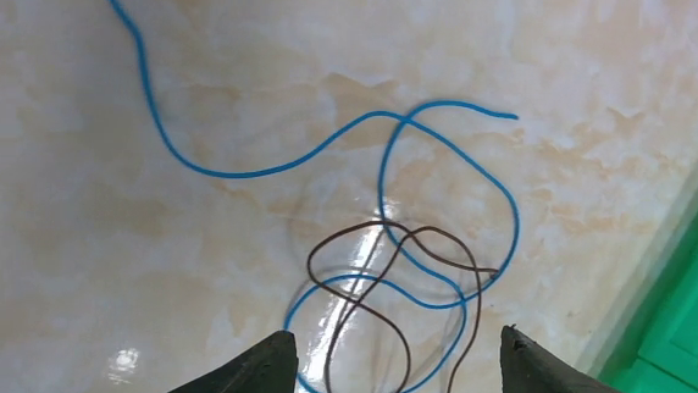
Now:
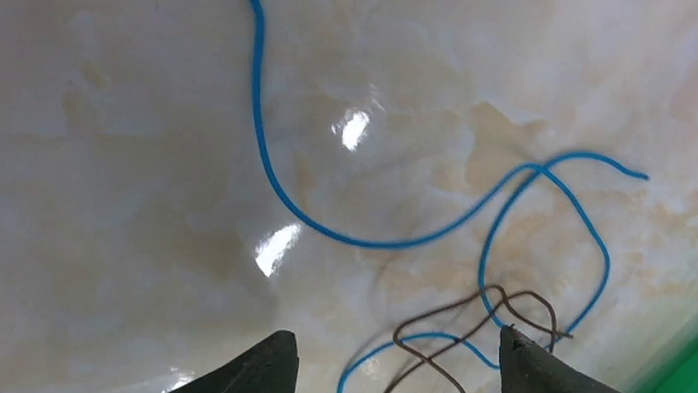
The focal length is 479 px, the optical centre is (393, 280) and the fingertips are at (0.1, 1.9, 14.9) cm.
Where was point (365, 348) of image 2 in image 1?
[297, 296]
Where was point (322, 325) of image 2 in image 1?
[252, 276]
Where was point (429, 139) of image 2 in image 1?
[295, 108]
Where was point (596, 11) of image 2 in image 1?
out of view
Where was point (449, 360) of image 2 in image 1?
[383, 305]
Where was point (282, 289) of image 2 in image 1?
[208, 245]
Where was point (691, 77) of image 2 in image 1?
[519, 27]
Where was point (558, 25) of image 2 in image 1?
[373, 4]
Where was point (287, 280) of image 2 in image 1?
[210, 236]
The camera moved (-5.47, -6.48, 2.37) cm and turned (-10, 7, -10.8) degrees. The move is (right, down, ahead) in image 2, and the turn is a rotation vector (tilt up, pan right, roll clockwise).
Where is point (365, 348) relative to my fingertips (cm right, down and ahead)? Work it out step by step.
In image 1: (297, 296)
Lens distortion: small
With the camera's turn undone = (297, 296) rotated by (10, -7, 10.8) degrees = (240, 187)
Shift in y = 187 - 348 = -161 px
Pixels from centre = 187 - 280 = -93 px
Depth = (focal length * move down - pixels from centre * move ahead) / shift = (479 * (-6.48) - (-93) * 2.37) / (-161) = (-3103.92 - (-220.41)) / (-161) = -2883.51 / (-161) = 17.9 cm
Right of the camera = (x - centre x) * depth / focal length = (365 - 393) * 17.9 / 479 = -1.0 cm
Down from the camera = (y - centre y) * depth / focal length = (348 - 280) * 17.9 / 479 = 2.5 cm
From the fingertips = (right, down, depth) - fingertips = (-1.0, 2.5, 17.9) - (0.1, 1.9, 14.9) = (-1.1, 0.6, 3.0) cm
Would the fingertips close on that exact spot? no
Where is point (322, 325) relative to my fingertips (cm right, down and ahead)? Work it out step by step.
In image 1: (252, 276)
Lens distortion: small
With the camera's turn undone = (252, 276) rotated by (10, -7, 10.8) degrees = (194, 155)
Shift in y = 155 - 325 = -170 px
Pixels from centre = 155 - 280 = -125 px
Depth = (focal length * move down - pixels from centre * move ahead) / shift = (479 * (-6.48) - (-125) * 2.37) / (-170) = (-3103.92 - (-296.25)) / (-170) = -2807.67 / (-170) = 16.5 cm
Right of the camera = (x - centre x) * depth / focal length = (322 - 393) * 16.5 / 479 = -2.4 cm
Down from the camera = (y - centre y) * depth / focal length = (325 - 280) * 16.5 / 479 = 1.6 cm
From the fingertips = (right, down, depth) - fingertips = (-2.4, 1.6, 16.5) - (0.1, 1.9, 14.9) = (-2.5, -0.3, 1.6) cm
Would the fingertips close on that exact spot? maybe
